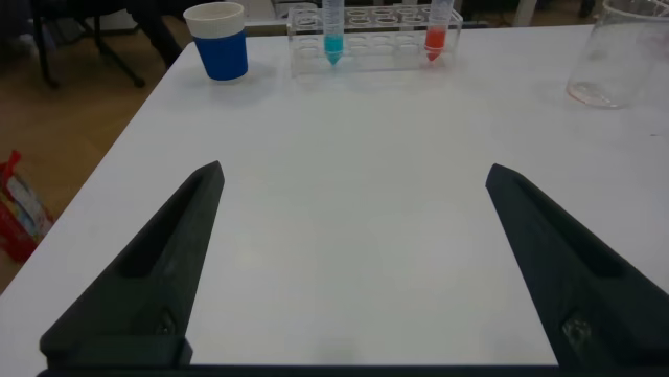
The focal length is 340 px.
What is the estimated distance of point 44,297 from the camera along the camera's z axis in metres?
0.253

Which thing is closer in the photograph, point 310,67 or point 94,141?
point 310,67

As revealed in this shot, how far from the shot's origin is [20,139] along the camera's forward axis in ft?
5.519

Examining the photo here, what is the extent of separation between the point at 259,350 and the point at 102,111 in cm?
209.4

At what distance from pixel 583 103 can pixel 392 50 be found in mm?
267

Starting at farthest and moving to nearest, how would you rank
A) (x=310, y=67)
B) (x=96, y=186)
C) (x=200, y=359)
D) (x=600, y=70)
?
(x=310, y=67) → (x=600, y=70) → (x=96, y=186) → (x=200, y=359)

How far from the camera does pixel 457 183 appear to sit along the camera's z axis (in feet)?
1.086

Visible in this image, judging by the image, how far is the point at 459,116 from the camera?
416 millimetres

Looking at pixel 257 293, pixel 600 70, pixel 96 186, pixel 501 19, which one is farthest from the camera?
pixel 501 19

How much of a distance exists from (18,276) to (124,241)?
78 millimetres

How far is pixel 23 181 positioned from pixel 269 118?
1155 millimetres

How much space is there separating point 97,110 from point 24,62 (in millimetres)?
1097

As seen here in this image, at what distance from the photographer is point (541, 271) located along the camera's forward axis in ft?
0.314

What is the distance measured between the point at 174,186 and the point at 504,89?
439mm

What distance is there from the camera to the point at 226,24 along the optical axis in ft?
1.400

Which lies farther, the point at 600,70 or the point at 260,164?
the point at 600,70

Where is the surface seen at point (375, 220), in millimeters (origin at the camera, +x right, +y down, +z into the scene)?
(42, 29, 301)

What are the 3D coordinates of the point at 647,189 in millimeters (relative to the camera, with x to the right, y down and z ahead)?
(305, 2, 320)

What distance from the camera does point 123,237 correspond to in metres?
0.294

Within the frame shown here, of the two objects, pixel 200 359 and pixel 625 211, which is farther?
pixel 625 211

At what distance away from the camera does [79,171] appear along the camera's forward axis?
58.66 inches

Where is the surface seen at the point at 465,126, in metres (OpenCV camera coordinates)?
(0.163, -0.073, 0.401)

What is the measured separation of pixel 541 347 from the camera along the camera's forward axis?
220 millimetres
